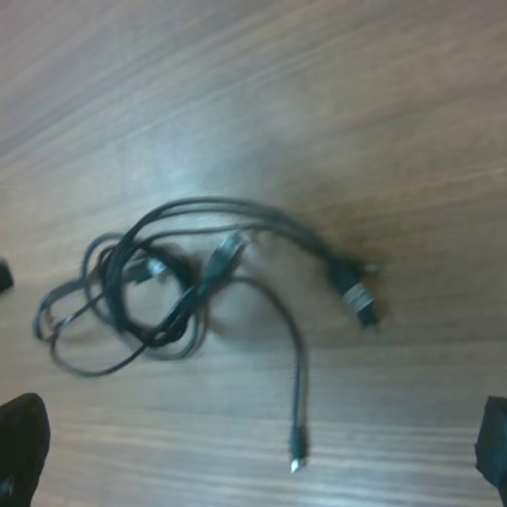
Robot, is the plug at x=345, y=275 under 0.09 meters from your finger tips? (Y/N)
N
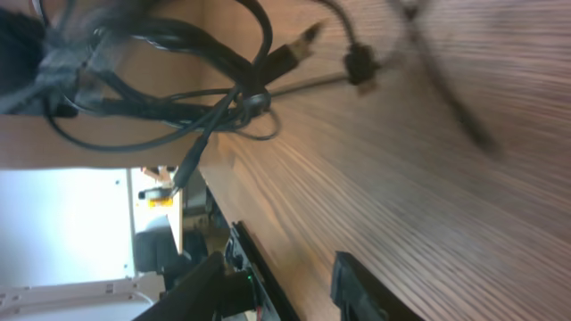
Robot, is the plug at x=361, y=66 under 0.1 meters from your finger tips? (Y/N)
N
